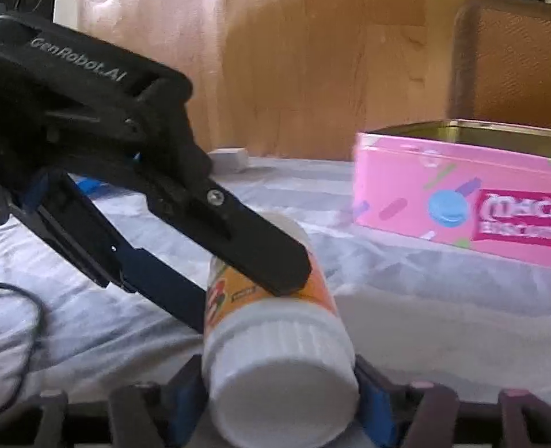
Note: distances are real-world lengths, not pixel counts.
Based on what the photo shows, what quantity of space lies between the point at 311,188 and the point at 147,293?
0.27 meters

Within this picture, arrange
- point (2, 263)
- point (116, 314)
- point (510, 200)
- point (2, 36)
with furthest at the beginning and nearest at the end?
point (2, 263)
point (510, 200)
point (116, 314)
point (2, 36)

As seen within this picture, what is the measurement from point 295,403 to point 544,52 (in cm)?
56.5

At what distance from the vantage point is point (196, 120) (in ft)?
2.29

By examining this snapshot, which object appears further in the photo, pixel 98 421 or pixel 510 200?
pixel 510 200

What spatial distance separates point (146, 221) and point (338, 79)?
0.38 m

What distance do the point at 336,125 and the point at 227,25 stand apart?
23.2 centimetres

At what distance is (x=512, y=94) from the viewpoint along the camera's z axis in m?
0.49

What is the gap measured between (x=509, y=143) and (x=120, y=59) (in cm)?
50.1

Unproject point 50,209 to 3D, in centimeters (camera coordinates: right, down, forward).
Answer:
(-8.7, -0.7, 15.1)

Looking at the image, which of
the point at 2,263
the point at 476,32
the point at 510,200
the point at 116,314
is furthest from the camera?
the point at 476,32

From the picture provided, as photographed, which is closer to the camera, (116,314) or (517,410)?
(517,410)

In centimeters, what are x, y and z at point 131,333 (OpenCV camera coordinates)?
(-6.6, 4.9, 18.6)

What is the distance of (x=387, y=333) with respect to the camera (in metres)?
0.18

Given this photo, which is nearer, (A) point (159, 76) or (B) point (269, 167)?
(A) point (159, 76)

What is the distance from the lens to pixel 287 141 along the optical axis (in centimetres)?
65.5

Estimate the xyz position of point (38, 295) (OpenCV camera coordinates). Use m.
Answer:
(-0.140, 0.039, 0.224)

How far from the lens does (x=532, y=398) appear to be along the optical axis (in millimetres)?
76

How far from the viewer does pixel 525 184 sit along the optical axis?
22.7 cm

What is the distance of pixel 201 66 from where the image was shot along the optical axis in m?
0.66

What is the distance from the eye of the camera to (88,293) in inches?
8.87

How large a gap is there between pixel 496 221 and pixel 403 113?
36.9cm

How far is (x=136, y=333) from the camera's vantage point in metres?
0.19
